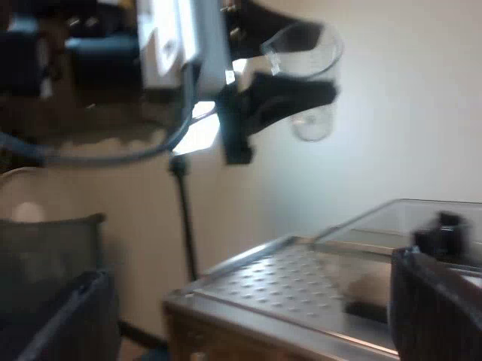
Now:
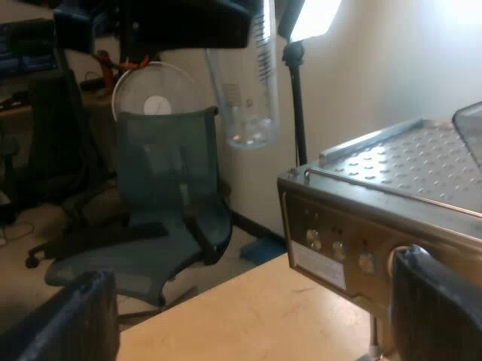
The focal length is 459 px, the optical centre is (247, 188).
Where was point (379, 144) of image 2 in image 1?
[256, 261]
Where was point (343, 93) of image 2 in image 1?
[229, 201]
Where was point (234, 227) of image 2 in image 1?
[123, 338]
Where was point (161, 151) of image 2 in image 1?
[41, 262]
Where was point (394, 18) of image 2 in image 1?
[270, 137]
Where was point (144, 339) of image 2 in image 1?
out of view
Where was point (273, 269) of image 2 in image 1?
out of view
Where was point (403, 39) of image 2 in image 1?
[279, 155]
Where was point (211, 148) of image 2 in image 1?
[97, 256]
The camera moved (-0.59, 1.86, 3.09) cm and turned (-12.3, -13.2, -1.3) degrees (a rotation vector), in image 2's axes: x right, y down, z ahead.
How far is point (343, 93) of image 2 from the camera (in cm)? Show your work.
In image 1: (229, 201)
Lens distortion: small
Corrected for the turn = (229, 201) rotated by (12.3, 13.2, 1.3) degrees = (338, 101)
Disparity in y = 101 - 93 = 8 px, too small to triangulate
Estimated depth ≈ 151.2 cm
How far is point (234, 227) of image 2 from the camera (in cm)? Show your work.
In image 1: (123, 338)
Lens distortion: small
Corrected for the turn = (123, 338) rotated by (12.3, 13.2, 1.3) degrees = (233, 230)
Disparity in y = 230 - 227 = 3 px, too small to triangulate
Estimated depth ≈ 271.0 cm
